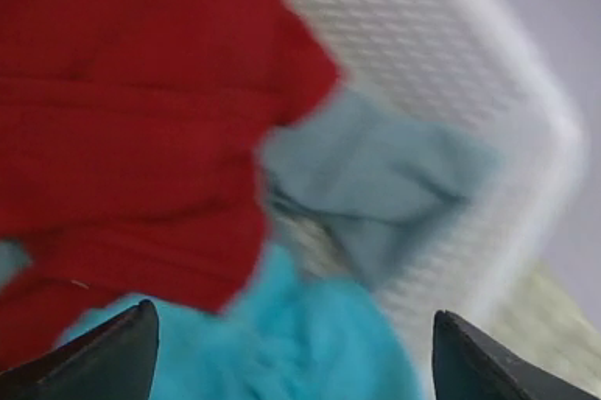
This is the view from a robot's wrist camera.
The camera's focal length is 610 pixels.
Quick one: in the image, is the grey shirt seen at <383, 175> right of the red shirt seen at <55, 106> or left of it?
right
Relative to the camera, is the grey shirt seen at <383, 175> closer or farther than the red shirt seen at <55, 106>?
farther
